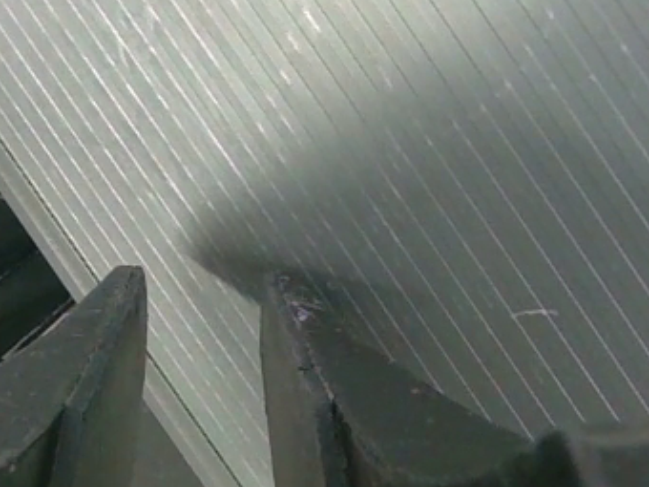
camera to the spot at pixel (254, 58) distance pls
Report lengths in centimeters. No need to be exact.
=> 13 centimeters, roughly.
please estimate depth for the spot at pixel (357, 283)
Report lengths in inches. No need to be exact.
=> Around 6 inches.
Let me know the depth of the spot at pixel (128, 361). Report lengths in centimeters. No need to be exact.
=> Estimated at 12 centimeters.
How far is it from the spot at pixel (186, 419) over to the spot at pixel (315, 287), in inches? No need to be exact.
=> Roughly 3 inches.
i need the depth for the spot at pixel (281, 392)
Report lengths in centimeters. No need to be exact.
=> I'd say 12 centimeters.
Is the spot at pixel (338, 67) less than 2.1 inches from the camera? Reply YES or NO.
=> NO
